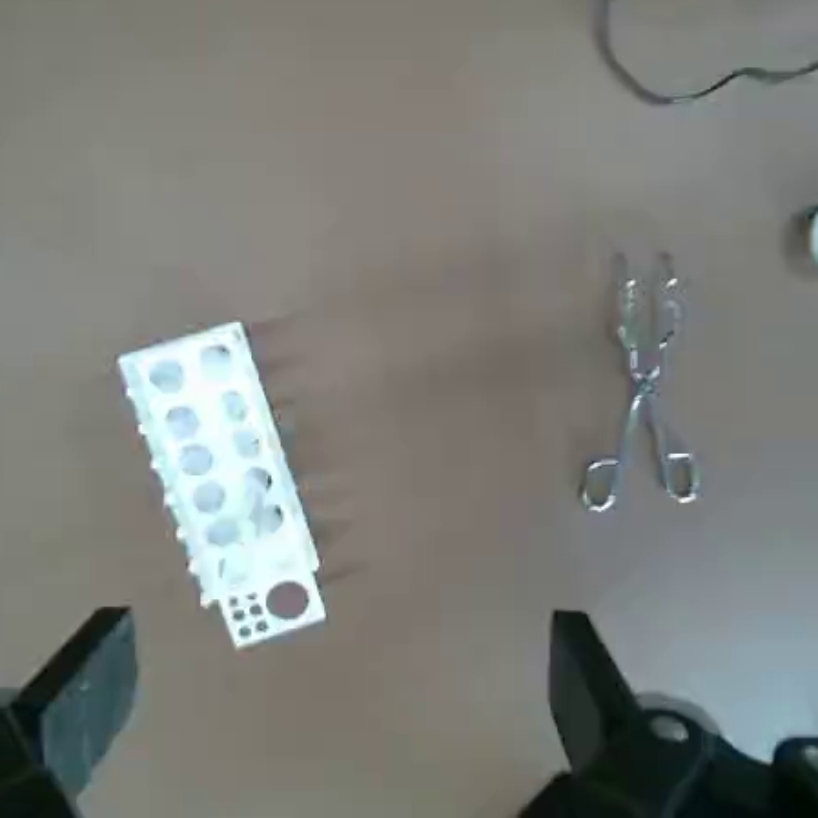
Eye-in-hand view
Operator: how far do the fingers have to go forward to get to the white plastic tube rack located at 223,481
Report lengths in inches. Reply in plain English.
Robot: Along the tool axis, the white plastic tube rack located at 223,481 sits beyond the tool tip by 13.1 inches.
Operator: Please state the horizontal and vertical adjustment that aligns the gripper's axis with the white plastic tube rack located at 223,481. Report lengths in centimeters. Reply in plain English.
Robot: Aligning the claw with the white plastic tube rack located at 223,481 in gripper coordinates takes 11.1 centimeters left and 5.6 centimeters down.
